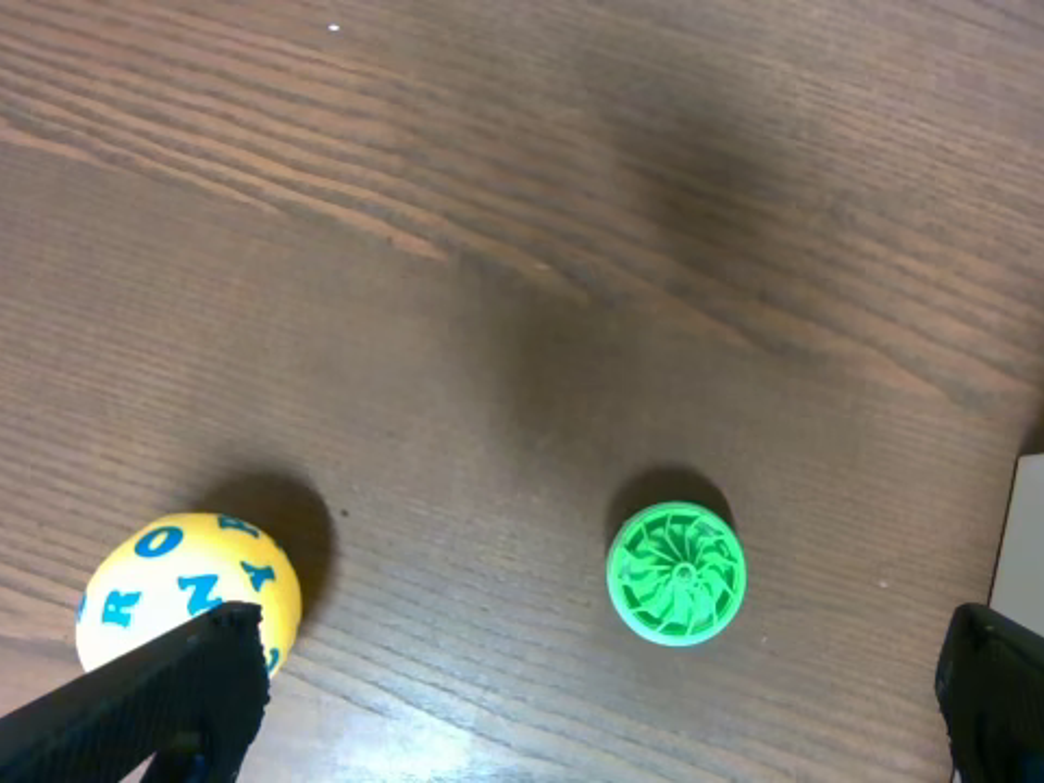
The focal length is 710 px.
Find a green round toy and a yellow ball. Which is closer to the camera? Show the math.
Green round toy: at (677, 566), depth ≈ 25.7 cm
Yellow ball: at (199, 562), depth ≈ 21.9 cm
Compare the depths: 21.9 < 25.7
Closer to the camera: yellow ball
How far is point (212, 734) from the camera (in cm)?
8.4
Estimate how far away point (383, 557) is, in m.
0.279
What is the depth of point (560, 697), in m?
0.273
